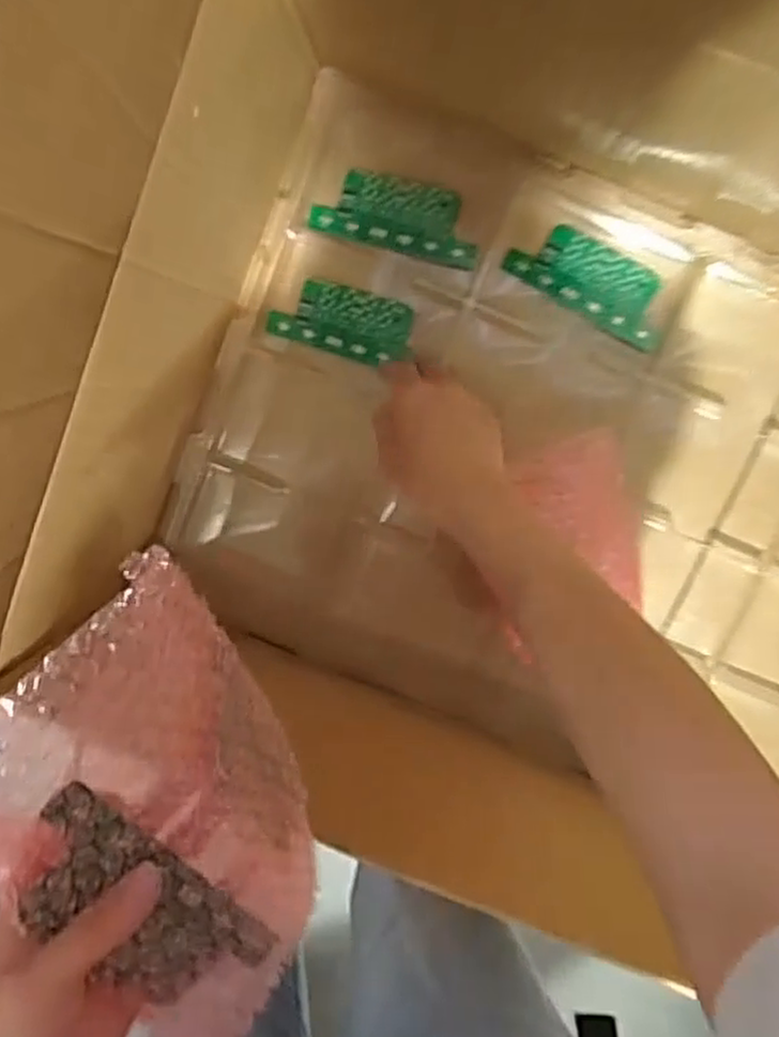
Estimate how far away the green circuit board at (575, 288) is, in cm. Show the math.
Opposite edges: (505, 254), (654, 339)
True span ~ 13.7 cm
Span in the image = sqrt((654 - 505)**2 + (339 - 254)**2) = 172 px
Focal length ~ 770 px
Distance from the camera = focal length * true span / span in the image = 770 * 13.7 / 172 = 61.3 cm
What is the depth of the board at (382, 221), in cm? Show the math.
Opposite edges: (311, 206), (477, 251)
True span ~ 13.6 cm
Span in the image = sqrt((477 - 311)**2 + (251 - 206)**2) = 172 px
Distance from the camera = focal length * true span / span in the image = 770 * 13.6 / 172 = 60.9 cm
